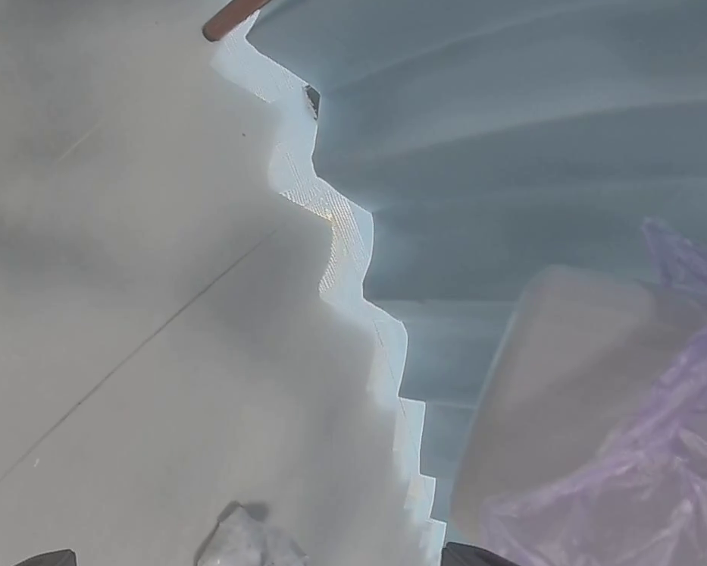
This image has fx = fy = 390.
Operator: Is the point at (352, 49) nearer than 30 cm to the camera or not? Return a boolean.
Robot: False
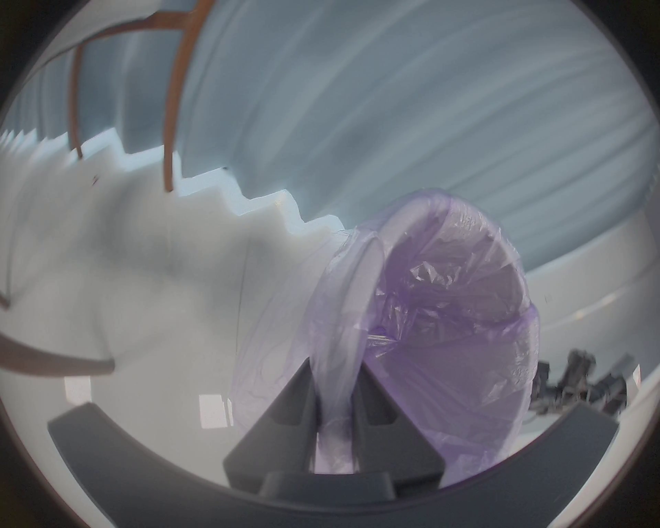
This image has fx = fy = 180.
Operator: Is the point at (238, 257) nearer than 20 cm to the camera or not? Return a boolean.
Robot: False
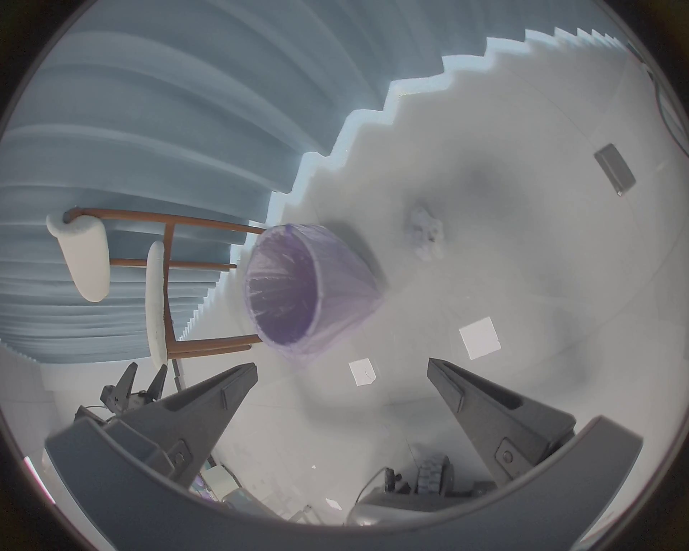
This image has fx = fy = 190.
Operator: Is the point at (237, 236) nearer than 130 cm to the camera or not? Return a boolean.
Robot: True
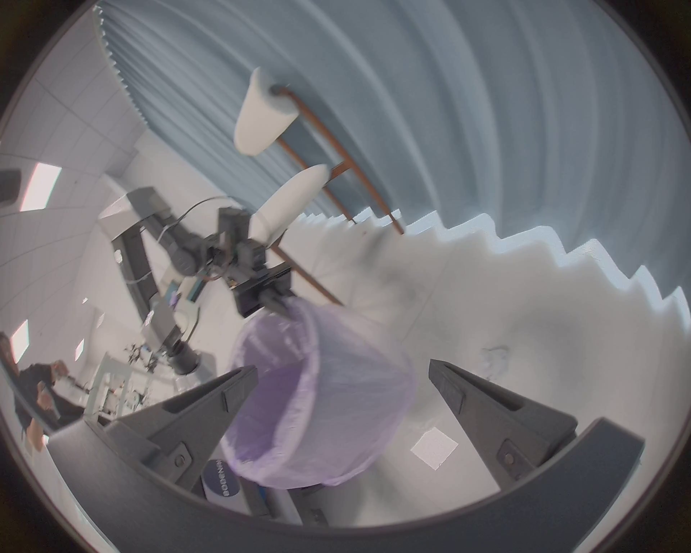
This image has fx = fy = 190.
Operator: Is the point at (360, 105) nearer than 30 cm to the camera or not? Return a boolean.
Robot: False
